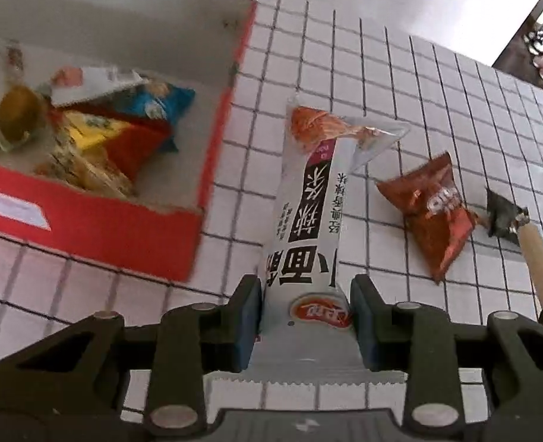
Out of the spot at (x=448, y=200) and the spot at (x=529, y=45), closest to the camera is the spot at (x=448, y=200).
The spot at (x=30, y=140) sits 32 cm from the camera.
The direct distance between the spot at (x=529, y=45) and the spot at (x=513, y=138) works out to 239 cm.
